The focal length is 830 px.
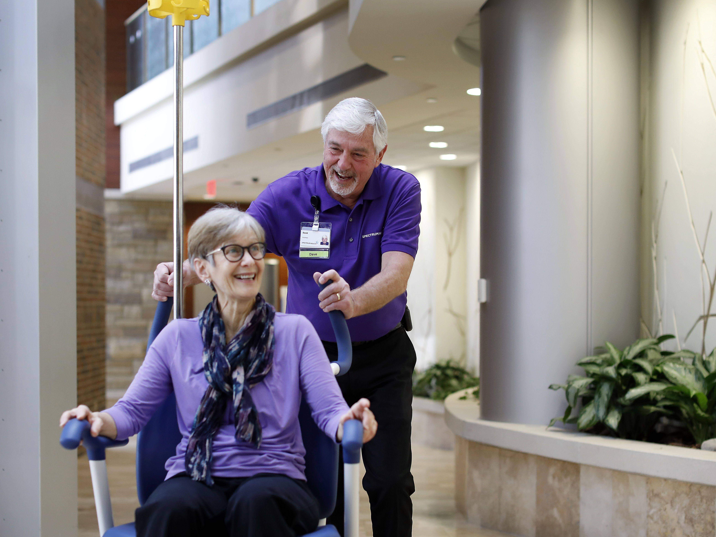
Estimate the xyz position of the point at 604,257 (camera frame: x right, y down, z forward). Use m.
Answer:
(1.29, -0.05, 4.38)

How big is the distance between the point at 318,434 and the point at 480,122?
119 inches

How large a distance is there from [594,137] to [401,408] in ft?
8.39

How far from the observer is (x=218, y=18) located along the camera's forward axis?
9.26m

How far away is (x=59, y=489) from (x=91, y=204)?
12.6ft

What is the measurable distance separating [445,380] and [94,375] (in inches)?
140

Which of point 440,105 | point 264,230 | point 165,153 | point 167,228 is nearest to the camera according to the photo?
point 264,230

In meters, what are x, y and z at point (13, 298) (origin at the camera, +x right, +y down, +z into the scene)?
(-1.51, 0.13, 3.61)

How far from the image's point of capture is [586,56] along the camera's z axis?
436 cm

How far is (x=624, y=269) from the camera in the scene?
14.5ft

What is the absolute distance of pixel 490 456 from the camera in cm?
448

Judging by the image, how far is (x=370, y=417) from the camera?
1790mm

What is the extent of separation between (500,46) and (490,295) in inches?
53.2

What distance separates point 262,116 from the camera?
864 centimetres

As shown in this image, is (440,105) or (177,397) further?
(440,105)

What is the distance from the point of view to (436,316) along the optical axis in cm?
988

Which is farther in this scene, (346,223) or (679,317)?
(679,317)

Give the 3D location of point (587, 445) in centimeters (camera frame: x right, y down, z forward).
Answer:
(108, 83, 388)

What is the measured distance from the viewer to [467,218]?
388 inches

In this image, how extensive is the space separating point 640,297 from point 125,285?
971 centimetres

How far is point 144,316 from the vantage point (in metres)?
12.8

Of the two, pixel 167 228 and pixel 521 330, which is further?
pixel 167 228

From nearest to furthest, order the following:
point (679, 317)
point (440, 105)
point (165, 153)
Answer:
point (679, 317) → point (440, 105) → point (165, 153)
